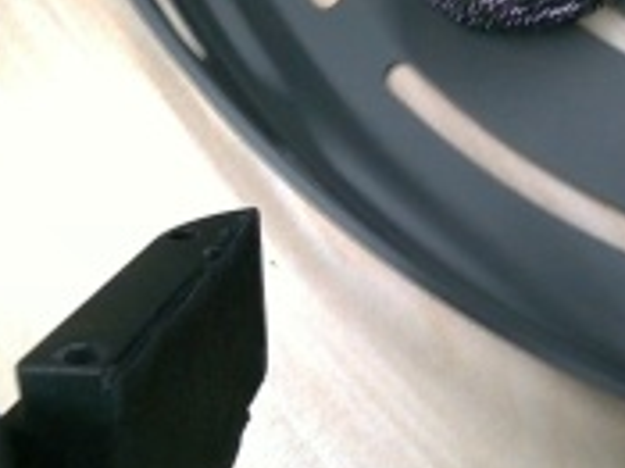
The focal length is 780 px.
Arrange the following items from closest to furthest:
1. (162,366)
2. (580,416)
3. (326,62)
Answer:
(162,366), (580,416), (326,62)

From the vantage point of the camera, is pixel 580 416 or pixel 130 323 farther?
pixel 580 416

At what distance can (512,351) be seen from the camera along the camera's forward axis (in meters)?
0.168

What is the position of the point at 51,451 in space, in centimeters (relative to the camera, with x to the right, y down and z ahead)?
(-2.1, 1.8, 7.1)

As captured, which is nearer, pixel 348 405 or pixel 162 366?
pixel 162 366

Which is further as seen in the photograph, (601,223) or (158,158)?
(158,158)

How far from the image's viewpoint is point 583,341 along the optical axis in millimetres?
162

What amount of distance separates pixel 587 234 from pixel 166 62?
0.353ft

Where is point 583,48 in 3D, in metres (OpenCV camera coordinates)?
(0.061, -0.042, 0.167)

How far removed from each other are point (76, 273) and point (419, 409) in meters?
0.087

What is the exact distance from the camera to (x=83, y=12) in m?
0.202

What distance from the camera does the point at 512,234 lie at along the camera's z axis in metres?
0.169

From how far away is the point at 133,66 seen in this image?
0.647 ft

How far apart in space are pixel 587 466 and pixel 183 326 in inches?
4.60

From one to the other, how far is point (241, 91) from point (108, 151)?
0.037m

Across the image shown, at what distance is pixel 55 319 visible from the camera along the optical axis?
0.198m

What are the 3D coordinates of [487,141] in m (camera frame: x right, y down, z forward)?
(0.040, -0.021, 0.172)

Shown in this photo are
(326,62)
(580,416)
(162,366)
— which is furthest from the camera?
(326,62)

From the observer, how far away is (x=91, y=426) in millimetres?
69

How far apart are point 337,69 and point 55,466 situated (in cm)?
12.8

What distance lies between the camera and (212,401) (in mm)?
85

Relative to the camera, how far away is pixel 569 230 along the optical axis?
16.5 cm

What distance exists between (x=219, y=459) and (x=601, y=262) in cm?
10.6
